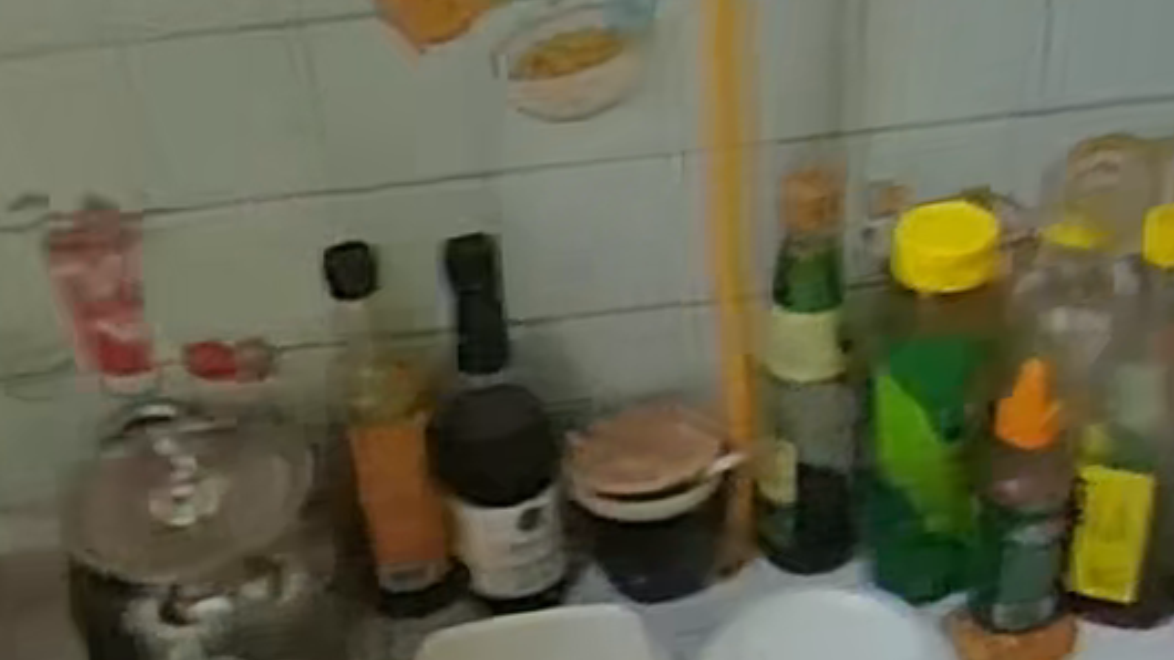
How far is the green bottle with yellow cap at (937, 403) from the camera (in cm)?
96.6
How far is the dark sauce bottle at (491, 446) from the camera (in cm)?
98.6
